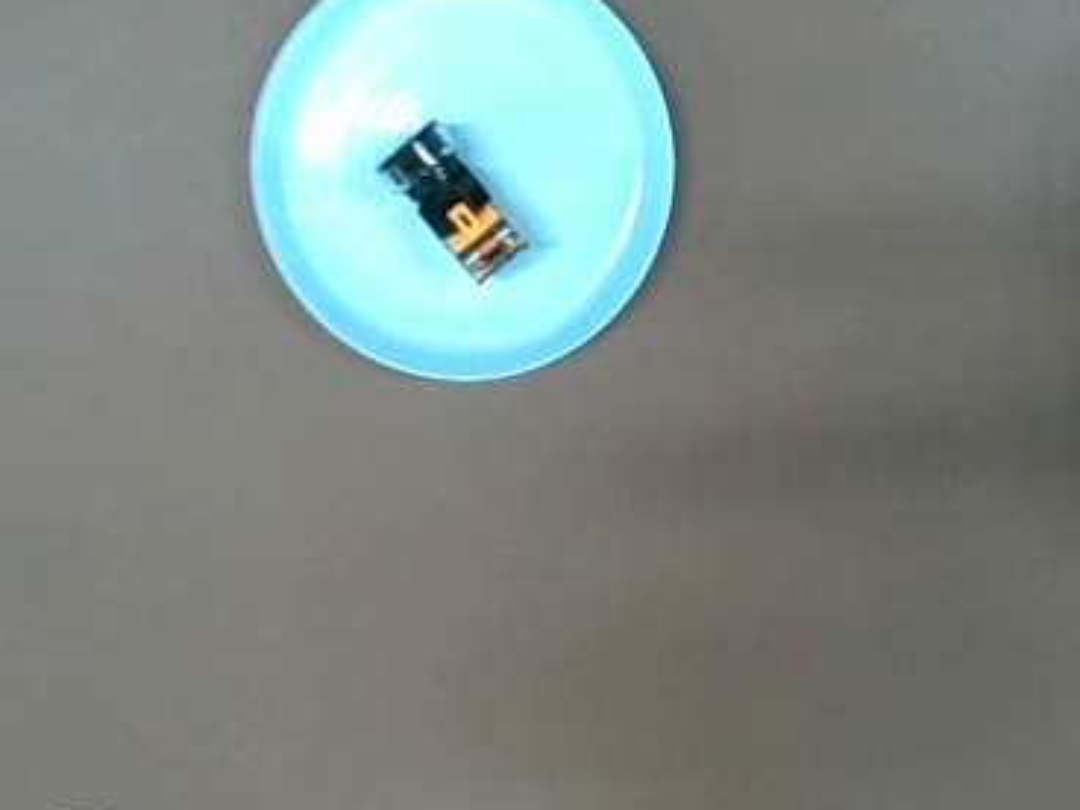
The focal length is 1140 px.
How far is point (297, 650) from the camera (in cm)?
57.4
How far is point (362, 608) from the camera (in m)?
0.568
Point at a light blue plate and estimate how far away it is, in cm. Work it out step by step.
Pixel: (479, 42)
Edge pixels: (311, 11), (616, 316)
Size in the image = sqrt((616 - 311)^2 + (316 - 11)^2) = 431 px
Physical size: about 18.6 cm
Distance = focal length * physical size / size in the image = 1140 * 18.6 / 431 = 49.2 cm
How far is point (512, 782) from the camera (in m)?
0.590
